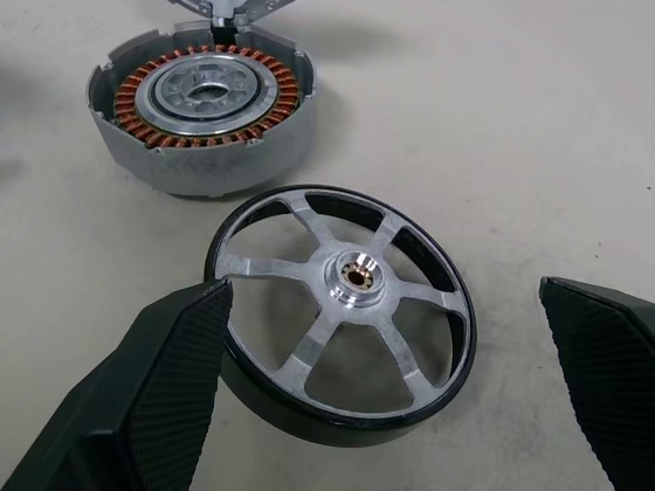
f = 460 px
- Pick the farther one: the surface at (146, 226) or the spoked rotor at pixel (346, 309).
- The surface at (146, 226)
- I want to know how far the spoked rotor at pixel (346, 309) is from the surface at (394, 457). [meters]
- 0.046 m
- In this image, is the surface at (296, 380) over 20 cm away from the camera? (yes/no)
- No
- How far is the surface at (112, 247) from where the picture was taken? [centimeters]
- 17.5 cm
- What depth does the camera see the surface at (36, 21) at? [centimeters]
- 27.0 cm
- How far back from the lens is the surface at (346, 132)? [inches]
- 8.6 in
